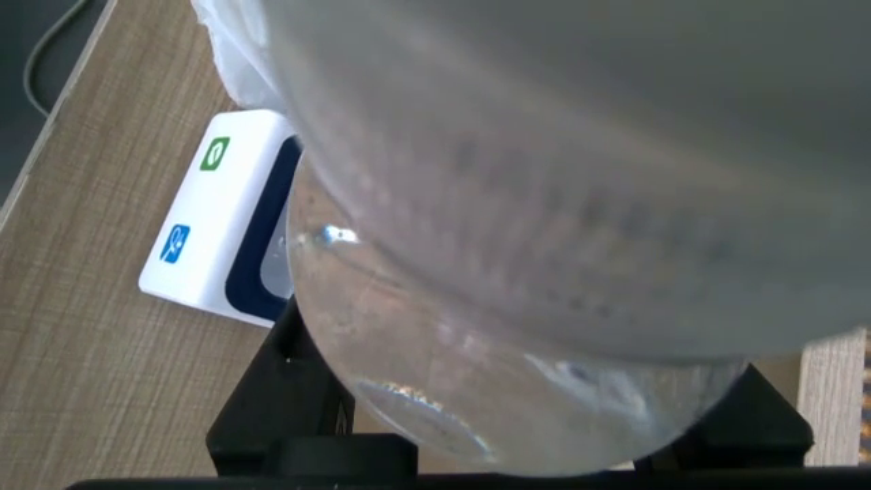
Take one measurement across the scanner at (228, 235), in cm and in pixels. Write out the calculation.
Real size ≈ 10.8 cm
Endpoints: (207, 310), (266, 109)
Size in the image = sqrt((266 - 207)^2 + (310 - 109)^2) = 209 px
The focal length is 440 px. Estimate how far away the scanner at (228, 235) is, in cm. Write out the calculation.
Distance from the camera = focal length * real size / size in the image = 440 * 10.8 / 209 = 22.7 cm
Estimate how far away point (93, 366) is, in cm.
21.4
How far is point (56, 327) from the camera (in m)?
0.204
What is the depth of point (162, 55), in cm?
23.1
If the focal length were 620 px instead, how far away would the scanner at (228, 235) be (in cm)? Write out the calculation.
Distance from the camera = focal length * real size / size in the image = 620 * 10.8 / 209 = 32.0 cm
